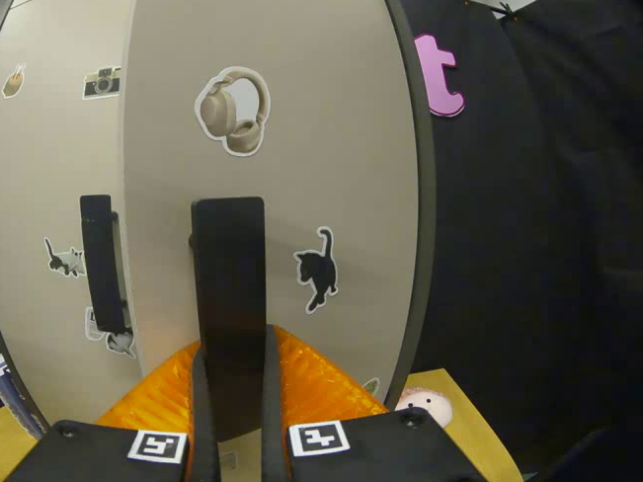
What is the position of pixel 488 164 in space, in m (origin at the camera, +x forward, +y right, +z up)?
(0.493, 0.307, 0.138)

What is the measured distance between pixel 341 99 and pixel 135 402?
0.576 feet

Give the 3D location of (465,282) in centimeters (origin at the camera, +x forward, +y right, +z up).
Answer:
(52.5, 26.4, -8.8)

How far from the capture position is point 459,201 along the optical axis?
0.499 meters

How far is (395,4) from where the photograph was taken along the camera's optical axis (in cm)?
15.5

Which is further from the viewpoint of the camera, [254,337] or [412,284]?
[412,284]

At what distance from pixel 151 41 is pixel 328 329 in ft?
0.599

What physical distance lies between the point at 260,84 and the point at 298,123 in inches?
1.09

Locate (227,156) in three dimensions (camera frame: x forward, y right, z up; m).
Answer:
(0.121, -0.038, 0.039)

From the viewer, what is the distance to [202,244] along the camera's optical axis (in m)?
0.107

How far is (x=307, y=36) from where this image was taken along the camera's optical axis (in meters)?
0.134

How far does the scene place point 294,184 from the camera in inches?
5.60

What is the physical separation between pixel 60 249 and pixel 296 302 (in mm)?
157

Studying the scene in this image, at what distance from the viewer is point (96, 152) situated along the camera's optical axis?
0.147 m

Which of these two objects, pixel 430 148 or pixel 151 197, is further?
pixel 430 148

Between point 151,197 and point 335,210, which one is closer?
point 151,197

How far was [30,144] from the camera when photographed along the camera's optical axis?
0.133m

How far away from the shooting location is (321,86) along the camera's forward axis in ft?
0.467

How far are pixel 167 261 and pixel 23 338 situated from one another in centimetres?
19.7

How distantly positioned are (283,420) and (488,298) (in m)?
0.566

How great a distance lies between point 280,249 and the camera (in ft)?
0.472
